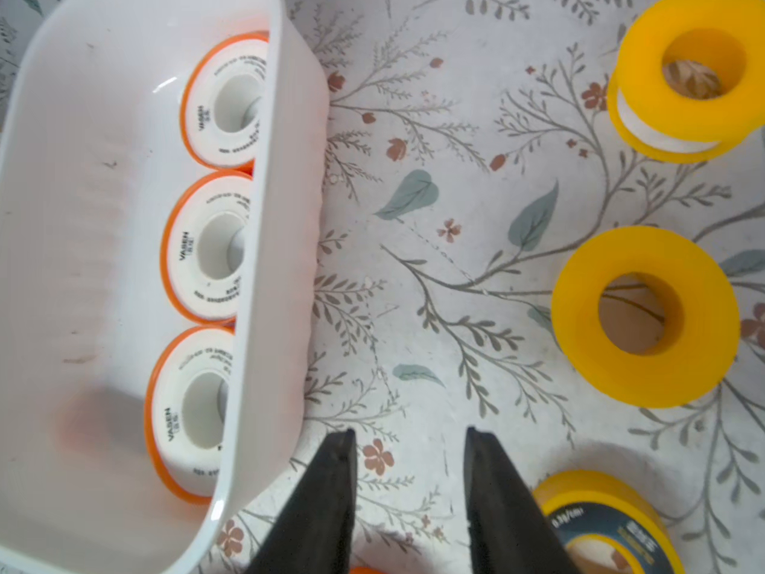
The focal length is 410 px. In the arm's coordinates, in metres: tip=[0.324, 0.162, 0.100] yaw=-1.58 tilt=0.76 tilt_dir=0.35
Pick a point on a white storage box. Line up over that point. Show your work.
White storage box: at (84, 248)
Where the gripper would land: (474, 400)
Offset right in the picture: about -0.216 m
Offset up in the picture: about 0.069 m
Picture right, in the arm's axes = (cos(yaw), sin(yaw)) = (cos(-1.58), sin(-1.58)) = (-0.009, -1.000)
Picture up, in the arm's axes = (-sin(yaw), cos(yaw)) = (1.000, -0.009)
Move = offset right * picture right + offset up * picture up = -0.216 * (-0.009, -1.000) + 0.069 * (1.000, -0.009) = (0.071, 0.215) m
Target = tip + move = (0.324, 0.162) + (0.071, 0.215) = (0.395, 0.377) m
Distance to move = sqrt(0.071^2 + 0.215^2) = 0.226 m
Lined up already (within 0.02 m)? 0.226 >= 0.02, so no
